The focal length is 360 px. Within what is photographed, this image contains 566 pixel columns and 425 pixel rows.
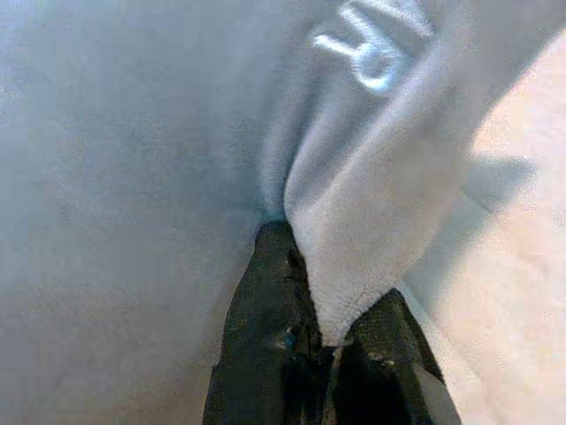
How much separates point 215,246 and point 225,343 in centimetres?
3.3

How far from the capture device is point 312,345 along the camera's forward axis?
0.061 m

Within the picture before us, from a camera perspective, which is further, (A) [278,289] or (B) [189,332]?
(B) [189,332]

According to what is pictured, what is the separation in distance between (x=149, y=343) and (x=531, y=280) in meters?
0.209

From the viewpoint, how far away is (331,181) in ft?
0.261

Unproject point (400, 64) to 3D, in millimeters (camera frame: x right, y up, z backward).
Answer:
(27, 33, -80)

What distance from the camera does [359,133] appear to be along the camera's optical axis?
0.079 metres

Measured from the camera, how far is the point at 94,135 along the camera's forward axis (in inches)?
3.33

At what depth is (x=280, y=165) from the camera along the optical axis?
0.294 ft

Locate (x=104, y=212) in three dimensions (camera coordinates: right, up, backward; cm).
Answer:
(-4.2, -0.1, -8.4)

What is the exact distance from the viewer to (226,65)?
0.086 meters

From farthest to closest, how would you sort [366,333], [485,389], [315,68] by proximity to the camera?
[485,389], [315,68], [366,333]

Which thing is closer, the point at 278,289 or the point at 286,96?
the point at 278,289

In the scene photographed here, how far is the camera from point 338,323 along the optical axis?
0.209 feet

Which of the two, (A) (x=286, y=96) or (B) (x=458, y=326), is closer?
(A) (x=286, y=96)

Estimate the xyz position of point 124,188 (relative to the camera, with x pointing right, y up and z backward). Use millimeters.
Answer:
(-38, 5, -86)

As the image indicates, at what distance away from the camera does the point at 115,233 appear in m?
0.084

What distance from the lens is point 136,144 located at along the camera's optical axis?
8.6 cm

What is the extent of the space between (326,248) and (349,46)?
4.7 centimetres

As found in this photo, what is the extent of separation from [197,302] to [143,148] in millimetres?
40

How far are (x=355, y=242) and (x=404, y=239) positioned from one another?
10 mm

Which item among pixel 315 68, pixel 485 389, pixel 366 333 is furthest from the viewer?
pixel 485 389
